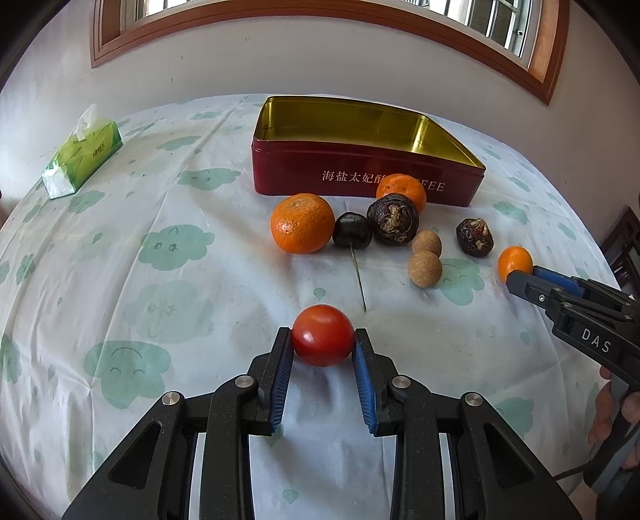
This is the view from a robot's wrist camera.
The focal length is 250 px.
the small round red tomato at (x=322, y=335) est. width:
2.8 cm.
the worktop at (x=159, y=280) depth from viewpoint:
14.2 cm.
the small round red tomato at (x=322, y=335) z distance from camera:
10.3 cm.
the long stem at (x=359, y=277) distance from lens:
16.0 cm.
